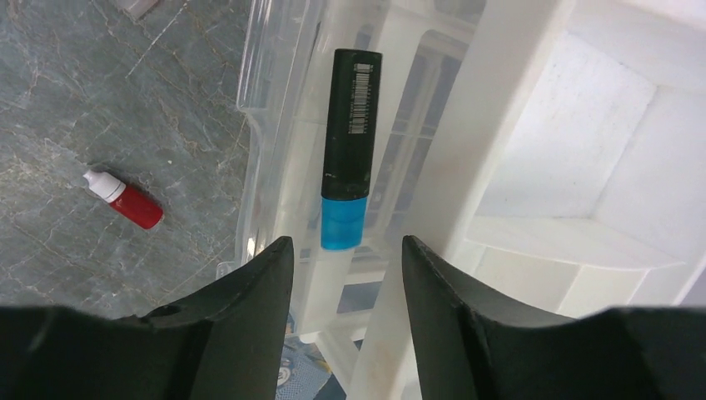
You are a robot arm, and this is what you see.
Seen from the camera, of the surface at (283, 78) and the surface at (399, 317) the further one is the surface at (283, 78).
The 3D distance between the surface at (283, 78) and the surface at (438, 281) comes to 10 in.
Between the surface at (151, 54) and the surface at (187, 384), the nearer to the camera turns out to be the surface at (187, 384).
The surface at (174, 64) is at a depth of 10 in.
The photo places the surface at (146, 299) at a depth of 13 in.
